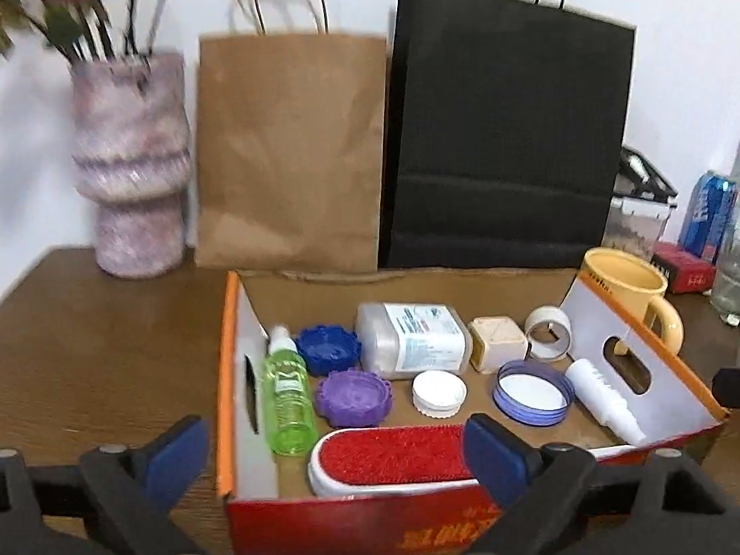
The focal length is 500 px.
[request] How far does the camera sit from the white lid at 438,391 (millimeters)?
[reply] 368
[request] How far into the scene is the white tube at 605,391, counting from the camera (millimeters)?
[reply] 355
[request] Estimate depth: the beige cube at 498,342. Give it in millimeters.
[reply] 402
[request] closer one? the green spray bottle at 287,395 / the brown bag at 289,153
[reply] green spray bottle
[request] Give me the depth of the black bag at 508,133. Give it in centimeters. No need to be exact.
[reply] 47
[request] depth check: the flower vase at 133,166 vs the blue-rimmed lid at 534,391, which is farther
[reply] flower vase
